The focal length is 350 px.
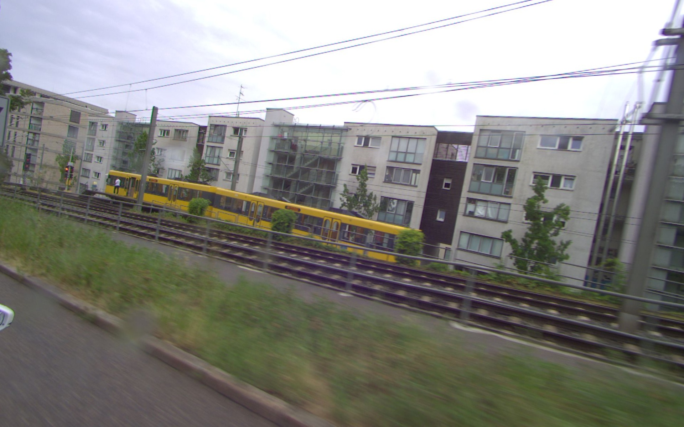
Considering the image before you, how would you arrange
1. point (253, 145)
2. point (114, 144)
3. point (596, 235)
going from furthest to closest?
1. point (114, 144)
2. point (253, 145)
3. point (596, 235)

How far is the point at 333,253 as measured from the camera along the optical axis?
15292mm

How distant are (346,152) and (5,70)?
24.8 metres

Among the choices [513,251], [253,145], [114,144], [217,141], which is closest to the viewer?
[513,251]

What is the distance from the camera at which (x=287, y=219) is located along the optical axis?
1776 cm

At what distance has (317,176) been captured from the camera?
118 ft

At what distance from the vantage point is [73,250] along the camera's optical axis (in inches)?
222

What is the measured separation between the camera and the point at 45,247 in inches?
258

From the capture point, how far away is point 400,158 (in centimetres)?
3206

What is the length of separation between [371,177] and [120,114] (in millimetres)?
46730

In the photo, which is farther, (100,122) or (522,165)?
(100,122)

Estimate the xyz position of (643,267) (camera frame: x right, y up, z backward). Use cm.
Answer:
(624, -89, -732)

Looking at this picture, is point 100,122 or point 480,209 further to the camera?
point 100,122

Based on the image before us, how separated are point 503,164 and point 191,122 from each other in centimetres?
4001

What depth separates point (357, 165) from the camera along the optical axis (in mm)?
34243

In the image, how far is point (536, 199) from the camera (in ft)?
72.0

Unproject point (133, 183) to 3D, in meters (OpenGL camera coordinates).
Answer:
(-24.88, 4.47, -41.67)

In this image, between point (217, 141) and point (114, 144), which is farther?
point (114, 144)

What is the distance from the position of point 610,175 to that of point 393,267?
20582mm

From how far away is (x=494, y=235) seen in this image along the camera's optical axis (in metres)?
27.4

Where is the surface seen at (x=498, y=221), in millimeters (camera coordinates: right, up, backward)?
(12075, 117, -27313)

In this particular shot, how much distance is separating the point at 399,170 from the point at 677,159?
82.6ft

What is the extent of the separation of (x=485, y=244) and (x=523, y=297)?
1830cm
